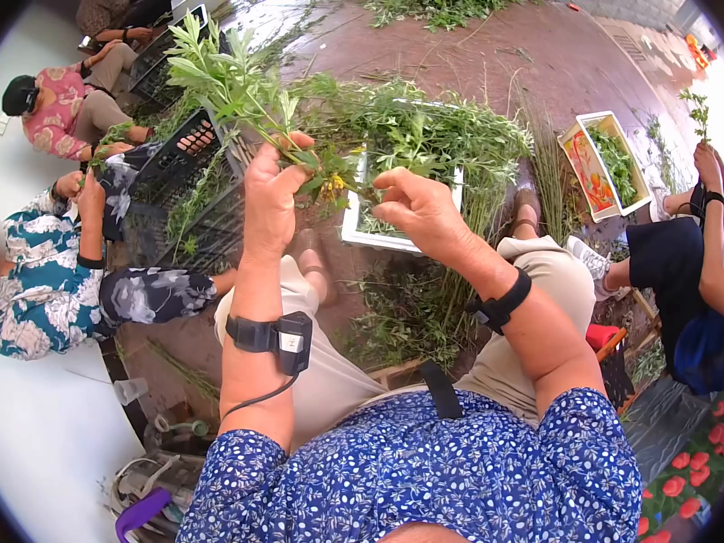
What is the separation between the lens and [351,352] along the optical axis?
2.601 ft

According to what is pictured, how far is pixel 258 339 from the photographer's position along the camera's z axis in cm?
28.4

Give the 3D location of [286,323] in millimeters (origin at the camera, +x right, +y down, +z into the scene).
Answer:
(-79, 54, 278)

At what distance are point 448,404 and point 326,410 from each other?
0.554ft

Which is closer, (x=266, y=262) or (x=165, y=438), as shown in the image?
(x=266, y=262)

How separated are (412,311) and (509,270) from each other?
464 mm

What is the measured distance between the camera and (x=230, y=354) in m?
0.292

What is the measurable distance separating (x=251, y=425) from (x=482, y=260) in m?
0.314

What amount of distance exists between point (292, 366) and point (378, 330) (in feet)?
1.601

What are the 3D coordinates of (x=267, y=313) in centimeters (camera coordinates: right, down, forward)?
(-10.5, 4.6, 29.6)

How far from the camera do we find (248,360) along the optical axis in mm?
289

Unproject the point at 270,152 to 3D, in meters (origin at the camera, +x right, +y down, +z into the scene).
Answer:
(-0.091, -0.119, 0.251)

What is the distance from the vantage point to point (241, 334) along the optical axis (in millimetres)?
281

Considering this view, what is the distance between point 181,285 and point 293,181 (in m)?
0.508

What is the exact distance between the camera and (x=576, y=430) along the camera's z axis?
0.533 ft

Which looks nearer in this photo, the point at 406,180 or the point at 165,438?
the point at 406,180

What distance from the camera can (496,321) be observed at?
0.305 m

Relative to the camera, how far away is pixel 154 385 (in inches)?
34.15

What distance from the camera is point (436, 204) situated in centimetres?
27.7

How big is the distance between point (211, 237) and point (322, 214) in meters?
0.345
